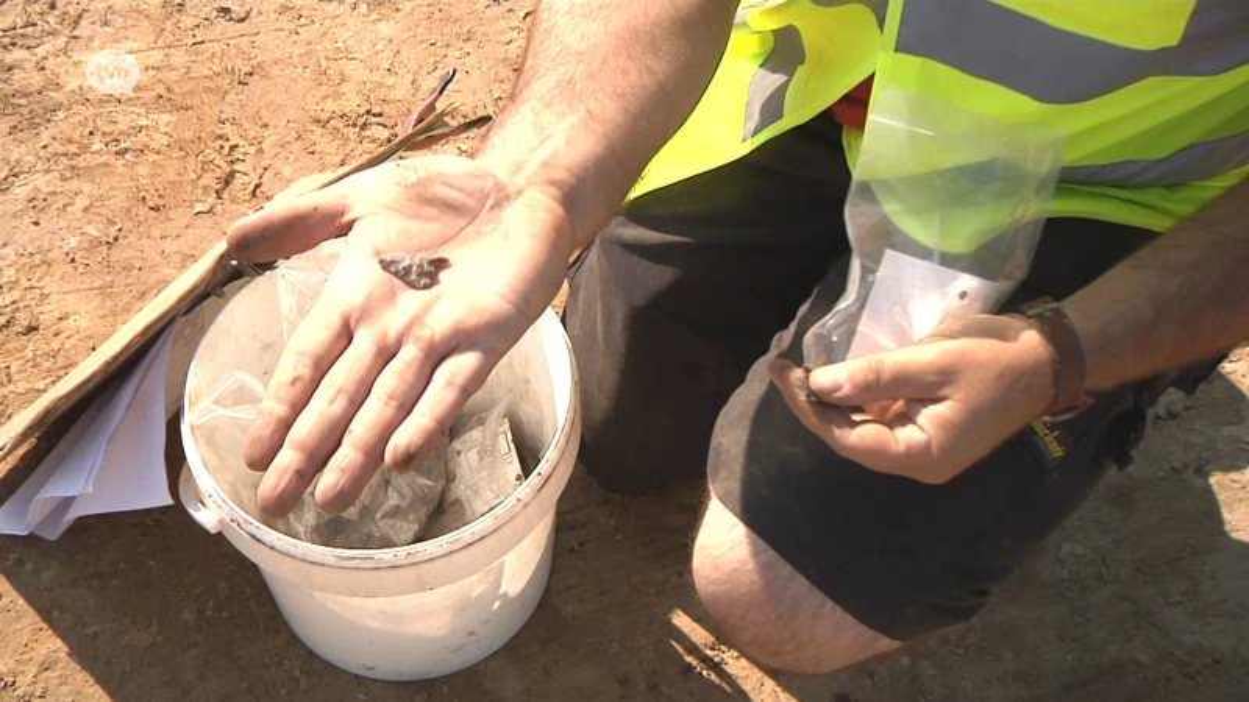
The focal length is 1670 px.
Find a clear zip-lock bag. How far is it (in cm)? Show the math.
Pixel: (934, 223)
Edges: (831, 364), (999, 124)
Apparent span = √((999 − 831)² + (364 − 124)²) = 293 px
Real span ≈ 18.2 cm
Depth = focal length × real span ÷ apparent span = 1670 × 18.2 ÷ 293 = 103.7 cm
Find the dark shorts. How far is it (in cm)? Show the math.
Pixel: (767, 470)
Edges: (589, 250), (1043, 535)
Apparent span = √((1043 − 589)² + (535 − 250)²) = 536 px
Real span ≈ 37.3 cm
Depth = focal length × real span ÷ apparent span = 1670 × 37.3 ÷ 536 = 116.2 cm
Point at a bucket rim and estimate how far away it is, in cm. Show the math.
Pixel: (420, 548)
Edges: (242, 532), (576, 423)
Apparent span = √((576 − 242)² + (532 − 423)²) = 351 px
Real span ≈ 21.5 cm
Depth = focal length × real span ÷ apparent span = 1670 × 21.5 ÷ 351 = 102.3 cm
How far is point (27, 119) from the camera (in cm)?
143.8
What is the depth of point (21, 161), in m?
1.410
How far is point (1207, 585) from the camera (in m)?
1.250
